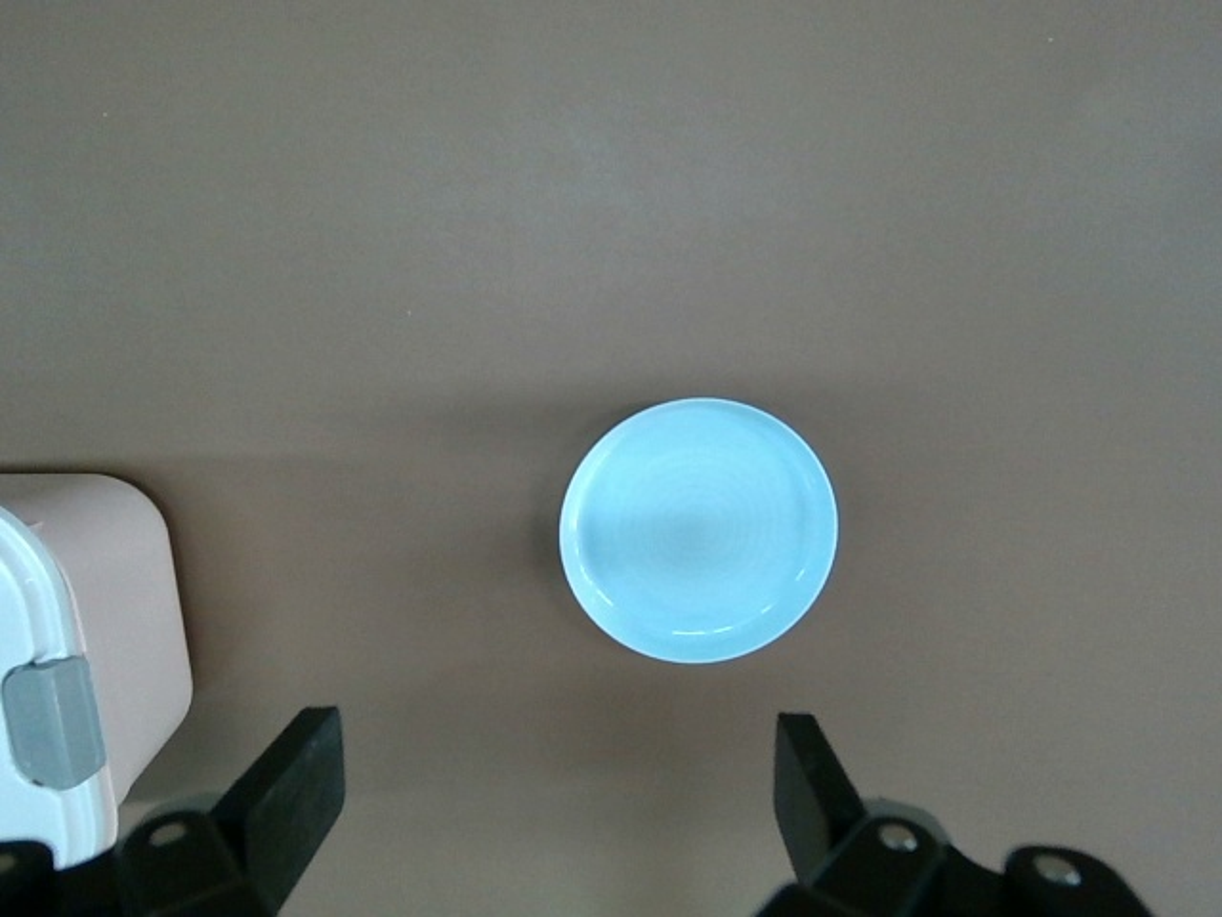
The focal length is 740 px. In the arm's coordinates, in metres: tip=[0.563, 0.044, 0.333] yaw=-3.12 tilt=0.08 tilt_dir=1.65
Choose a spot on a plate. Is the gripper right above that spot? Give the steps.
Plate: pixel (697, 514)
Where the gripper would land: (591, 457)
Error right in the image ≈ 0.071 m
Error up in the image ≈ -0.044 m
Image right, in the arm's axes = (cos(yaw), sin(yaw)) = (cos(-3.12), sin(-3.12)) = (-1.000, -0.022)
Image up, in the arm's axes = (-sin(yaw), cos(yaw)) = (0.022, -1.000)
Move = error right × image right + error up × image up = 0.071 × (-1.000, -0.022) + (-0.044) × (0.022, -1.000) = (-0.072, 0.042) m
Goal = tip + move = (0.563, 0.044) + (-0.072, 0.042) = (0.491, 0.086) m
Distance to move = √((-0.072)² + 0.042²) = 0.083 m
Lined up (within 0.02 m)? 0.083 ≥ 0.02, so no
